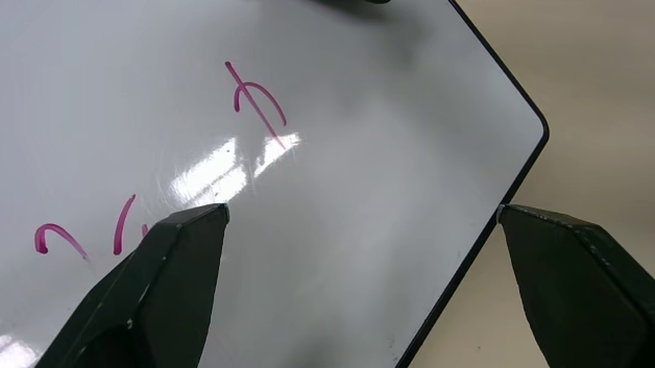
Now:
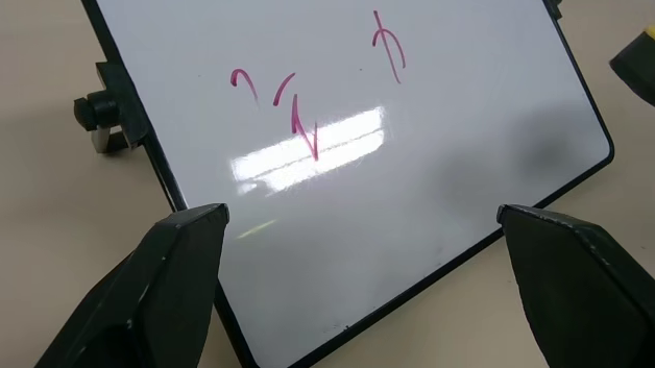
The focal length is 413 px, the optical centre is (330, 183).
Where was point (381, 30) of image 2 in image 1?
[242, 86]
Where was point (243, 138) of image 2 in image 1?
hidden
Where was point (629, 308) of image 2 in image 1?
on the gripper
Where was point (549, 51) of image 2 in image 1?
[454, 37]
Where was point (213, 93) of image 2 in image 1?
[13, 276]
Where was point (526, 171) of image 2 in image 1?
[464, 196]
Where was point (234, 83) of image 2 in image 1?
[42, 250]
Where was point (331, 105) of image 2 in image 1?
hidden
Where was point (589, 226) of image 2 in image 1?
on the gripper
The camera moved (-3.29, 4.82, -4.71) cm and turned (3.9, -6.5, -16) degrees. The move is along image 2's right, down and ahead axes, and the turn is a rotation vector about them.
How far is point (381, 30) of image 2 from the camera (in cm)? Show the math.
Same point in image 1: (242, 86)
Lens distortion: small
With the camera's turn undone = (242, 86) rotated by (-3.9, 6.5, 16) degrees = (316, 103)
Disparity in y = 103 − 30 = 73 px
Pixels from centre = 103 − 183 = -80 px
Depth = (focal length × move down − pixels from centre × move ahead) ÷ disparity = (413 × 4.82 − (-80) × (-4.71)) ÷ 73 = (1990.66 − 376.8) ÷ 73 = 1613.86 ÷ 73 = 22.1 cm
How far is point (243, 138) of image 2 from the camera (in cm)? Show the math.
Same point in image 1: hidden, so can't triangulate
Depth ≈ 17.3 cm
